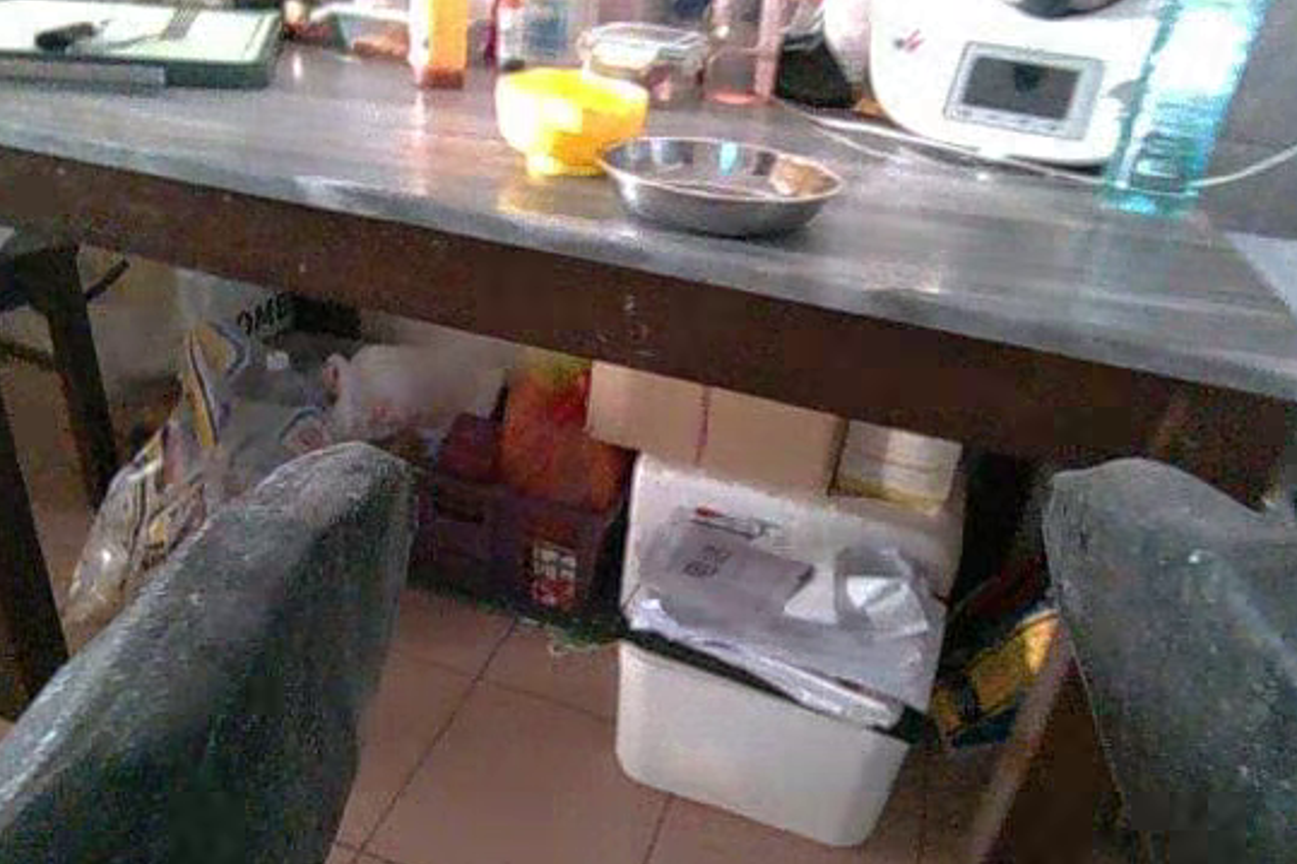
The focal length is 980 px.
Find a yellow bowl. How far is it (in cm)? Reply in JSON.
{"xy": [559, 114], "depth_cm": 64.5}
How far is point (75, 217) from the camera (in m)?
0.733
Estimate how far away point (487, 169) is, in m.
0.682
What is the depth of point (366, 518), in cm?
8.7
